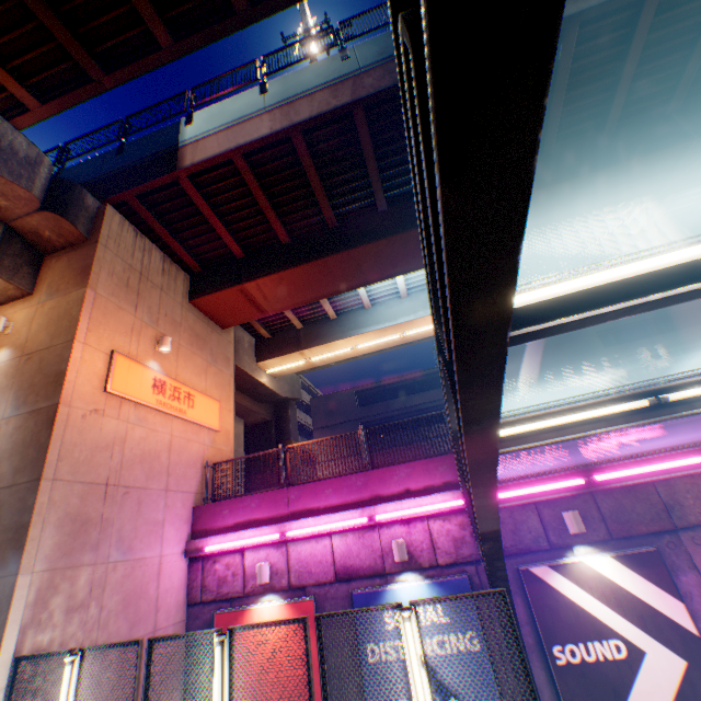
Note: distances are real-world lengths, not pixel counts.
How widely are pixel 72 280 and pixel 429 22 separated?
10.9 meters

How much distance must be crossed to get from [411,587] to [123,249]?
11.5m

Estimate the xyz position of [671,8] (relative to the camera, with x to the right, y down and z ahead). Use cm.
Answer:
(782, -832, 852)

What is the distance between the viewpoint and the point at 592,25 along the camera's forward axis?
853 cm

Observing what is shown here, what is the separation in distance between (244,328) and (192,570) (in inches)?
420

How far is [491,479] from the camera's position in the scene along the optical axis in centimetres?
364

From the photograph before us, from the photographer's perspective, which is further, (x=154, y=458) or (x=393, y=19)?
(x=154, y=458)

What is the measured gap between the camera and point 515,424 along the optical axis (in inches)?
196

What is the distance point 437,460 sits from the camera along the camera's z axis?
8.80m

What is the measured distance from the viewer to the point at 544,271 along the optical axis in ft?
49.9

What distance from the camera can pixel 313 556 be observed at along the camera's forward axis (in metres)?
8.60

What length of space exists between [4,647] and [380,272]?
12209 mm

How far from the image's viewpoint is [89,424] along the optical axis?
7.67 metres

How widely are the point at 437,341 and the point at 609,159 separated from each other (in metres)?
11.3

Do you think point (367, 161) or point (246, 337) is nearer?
point (367, 161)

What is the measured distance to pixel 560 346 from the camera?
96.1 feet

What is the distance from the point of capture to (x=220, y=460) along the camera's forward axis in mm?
11859

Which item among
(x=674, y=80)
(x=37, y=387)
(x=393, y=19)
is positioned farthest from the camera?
(x=674, y=80)

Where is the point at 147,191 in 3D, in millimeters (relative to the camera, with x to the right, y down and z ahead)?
(-5897, -4625, 10172)

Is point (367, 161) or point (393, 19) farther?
point (367, 161)

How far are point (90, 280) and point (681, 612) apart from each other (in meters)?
14.3

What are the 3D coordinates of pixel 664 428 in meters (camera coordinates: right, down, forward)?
(7.00, 1.75, 7.82)

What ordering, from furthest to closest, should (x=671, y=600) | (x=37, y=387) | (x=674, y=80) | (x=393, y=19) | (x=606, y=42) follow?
(x=674, y=80) > (x=606, y=42) > (x=37, y=387) > (x=671, y=600) > (x=393, y=19)
